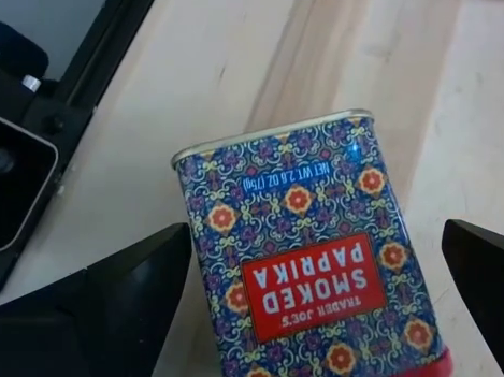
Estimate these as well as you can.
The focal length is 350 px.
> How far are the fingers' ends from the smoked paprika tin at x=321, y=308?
Roughly 0.8 inches.
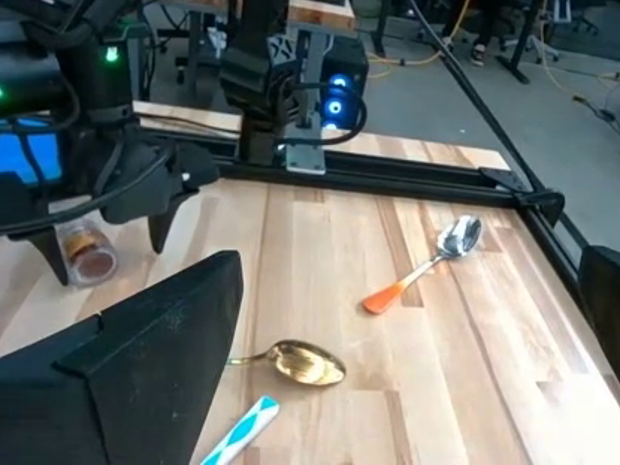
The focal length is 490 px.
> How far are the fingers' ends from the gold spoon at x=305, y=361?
Roughly 12.4 inches.
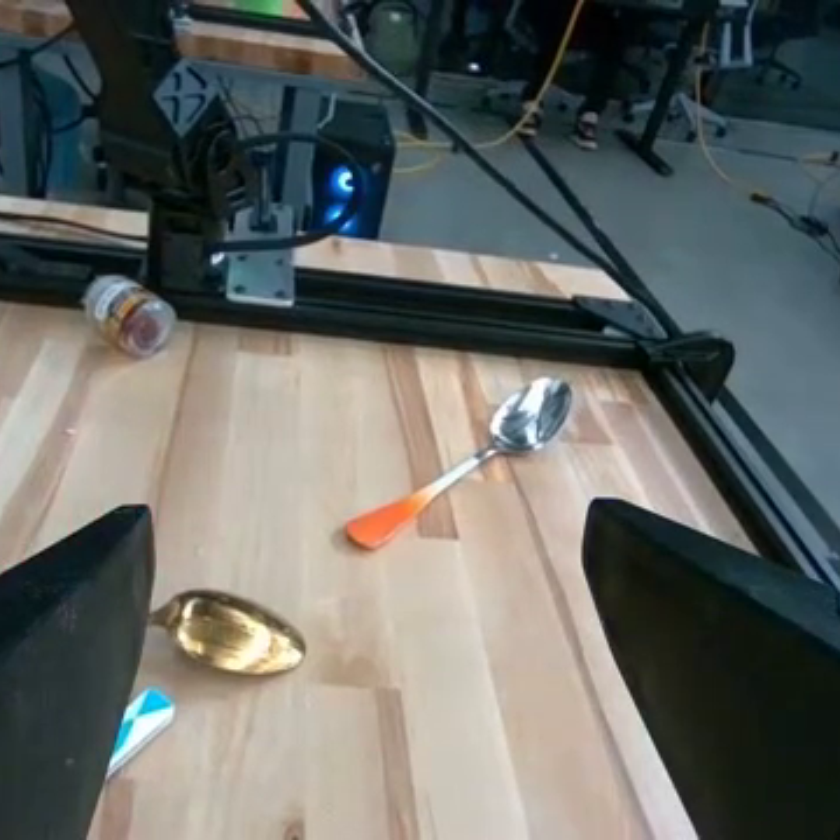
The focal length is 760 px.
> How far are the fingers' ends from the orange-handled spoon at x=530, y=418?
Roughly 15.6 inches.
